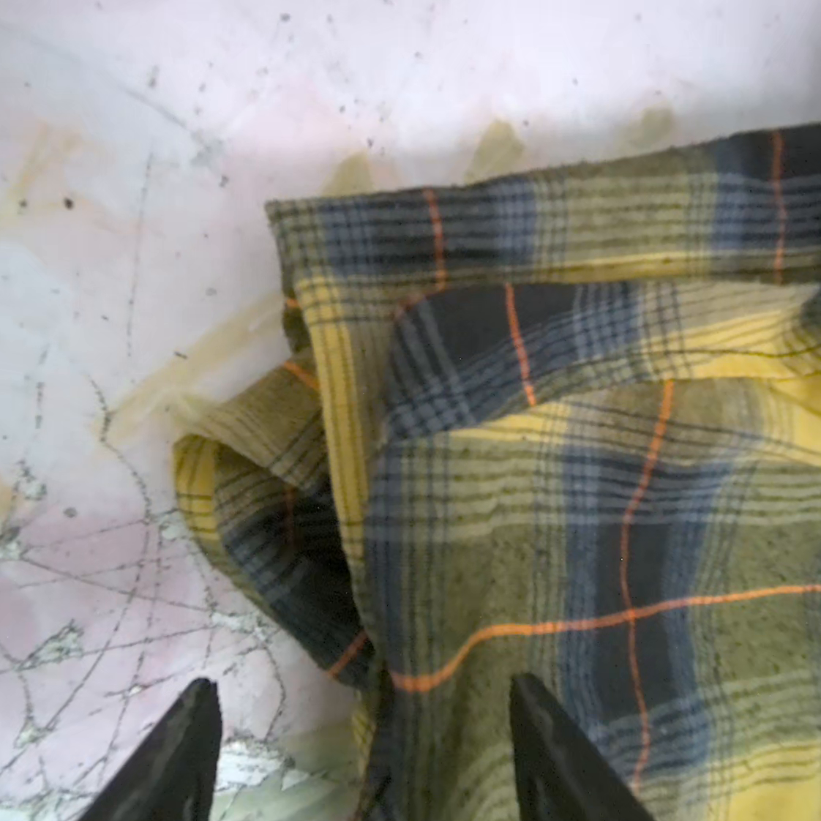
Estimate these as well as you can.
left or right from the jaws to the cloth at <650, 440>	Right.
the cloth at <650, 440> approach depth from the gripper tips	4.6cm.
